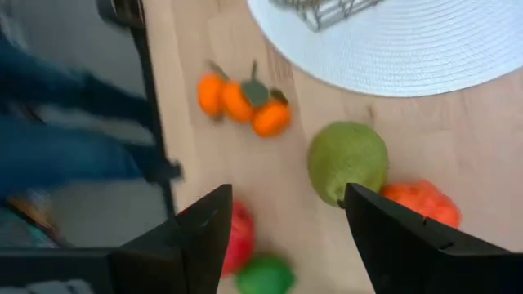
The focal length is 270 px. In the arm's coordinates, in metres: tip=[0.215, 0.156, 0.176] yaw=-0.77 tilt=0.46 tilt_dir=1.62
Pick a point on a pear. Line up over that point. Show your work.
Pear: at (347, 160)
Going straight down, the gripper lands at: (323, 164)
Gap right in the picture: about 0.018 m
Gap up in the picture: about 0.004 m
Picture right, in the arm's axes = (cos(yaw), sin(yaw)) = (cos(-0.77), sin(-0.77)) = (0.718, -0.696)
Picture up, in the arm's axes = (-sin(yaw), cos(yaw)) = (0.696, 0.718)
Move = gap right * picture right + gap up * picture up = 0.018 * (0.718, -0.696) + 0.004 * (0.696, 0.718) = (0.016, -0.010) m
Goal = tip + move = (0.215, 0.156) + (0.016, -0.010) = (0.231, 0.146) m
Distance to move = sqrt(0.016^2 + (-0.010)^2) = 0.019 m
Lined up to begin with (within 0.02 m)? 0.019 < 0.02, so yes
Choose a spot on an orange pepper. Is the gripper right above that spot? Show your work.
Orange pepper: at (421, 202)
Going straight down, the gripper lands at: (323, 164)
Gap right in the picture: about 0.077 m
Gap up in the picture: about -0.032 m
Picture right, in the arm's axes = (cos(yaw), sin(yaw)) = (cos(-0.77), sin(-0.77)) = (0.718, -0.696)
Picture up, in the arm's axes = (-sin(yaw), cos(yaw)) = (0.696, 0.718)
Move = gap right * picture right + gap up * picture up = 0.077 * (0.718, -0.696) + (-0.032) * (0.696, 0.718) = (0.033, -0.077) m
Goal = tip + move = (0.215, 0.156) + (0.033, -0.077) = (0.248, 0.079) m
Distance to move = sqrt(0.033^2 + (-0.077)^2) = 0.084 m
Lined up (within 0.02 m)? 0.084 >= 0.02, so no
